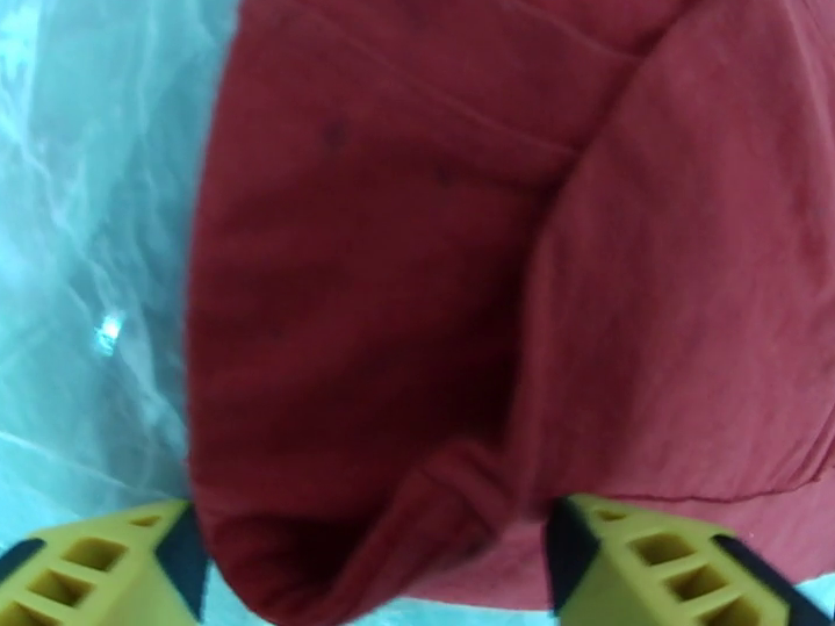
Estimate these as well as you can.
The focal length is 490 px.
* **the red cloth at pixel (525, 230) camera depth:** 7 centimetres.
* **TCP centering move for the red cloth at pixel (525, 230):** Right 2 centimetres, then up 6 centimetres.
